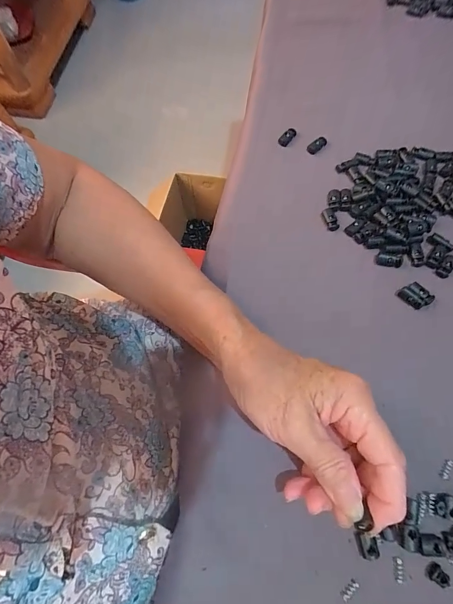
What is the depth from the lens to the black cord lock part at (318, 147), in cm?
35.2
